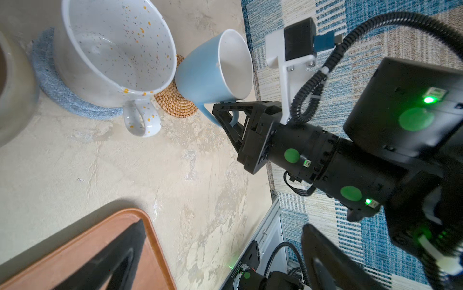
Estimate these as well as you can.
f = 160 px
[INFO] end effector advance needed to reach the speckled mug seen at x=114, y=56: 17.3 cm
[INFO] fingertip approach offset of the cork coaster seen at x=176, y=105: 21.9 cm
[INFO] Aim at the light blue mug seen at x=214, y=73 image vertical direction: Up
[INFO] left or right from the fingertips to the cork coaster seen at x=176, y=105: Left
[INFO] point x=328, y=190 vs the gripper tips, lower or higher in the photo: Higher
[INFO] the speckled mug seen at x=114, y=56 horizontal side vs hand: Left
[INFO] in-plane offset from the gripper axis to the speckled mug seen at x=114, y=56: 13.6 cm left / 8.3 cm up
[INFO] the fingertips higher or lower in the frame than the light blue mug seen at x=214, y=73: Lower
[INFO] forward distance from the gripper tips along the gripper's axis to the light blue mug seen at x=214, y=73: 14.6 cm
